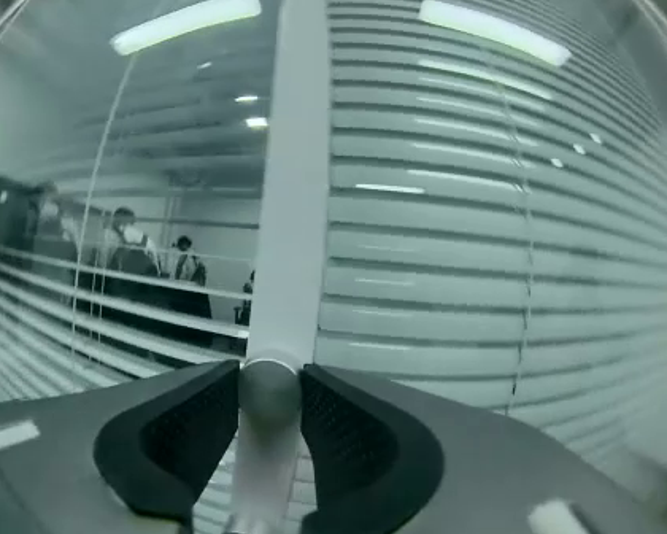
Tell me how far it is between the spot at pixel column 172, row 229 and the frame post at column 289, row 140. Tell me briefly.
Answer: 10.0cm
i need the depth for the spot at pixel column 310, row 35
Answer in a sentence.
Answer: Its depth is about 12.1cm.
Which one is more in the foreground, the frame post at column 289, row 140 or the spot at pixel column 172, row 229? Answer in a sentence.
Answer: Pretty sure it's the frame post at column 289, row 140.
Need depth of the spot at pixel column 456, row 172 from the camera. Answer in a sentence.
Answer: The camera is 14.8cm from the spot at pixel column 456, row 172.
